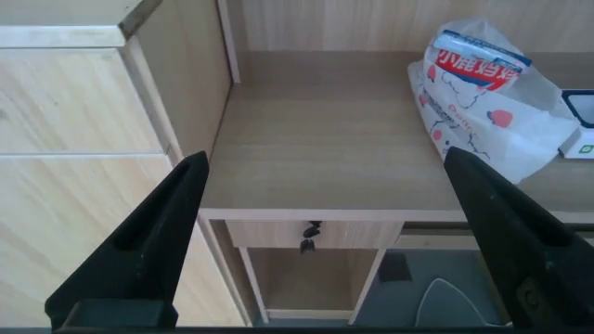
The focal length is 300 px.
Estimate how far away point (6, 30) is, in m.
0.235
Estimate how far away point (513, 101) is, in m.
0.360
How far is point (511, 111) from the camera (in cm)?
36.1
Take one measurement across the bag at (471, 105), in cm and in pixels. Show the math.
Real size ≈ 24.4 cm
Edges: (411, 85), (566, 139)
Apparent size = √((566 - 411)² + (139 - 85)²) = 164 px
